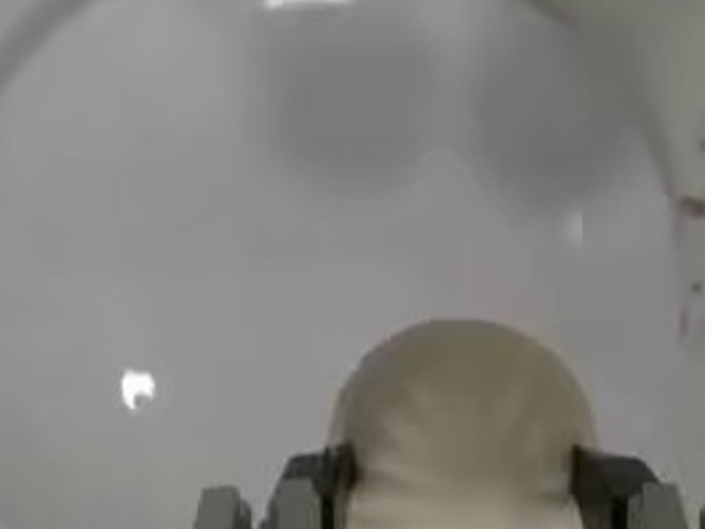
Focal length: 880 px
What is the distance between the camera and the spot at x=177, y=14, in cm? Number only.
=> 34.8
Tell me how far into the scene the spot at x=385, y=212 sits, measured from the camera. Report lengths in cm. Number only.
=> 37.4
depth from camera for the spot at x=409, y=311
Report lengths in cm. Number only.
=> 38.1
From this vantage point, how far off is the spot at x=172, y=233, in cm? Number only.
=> 36.6
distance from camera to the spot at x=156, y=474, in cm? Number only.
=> 37.7
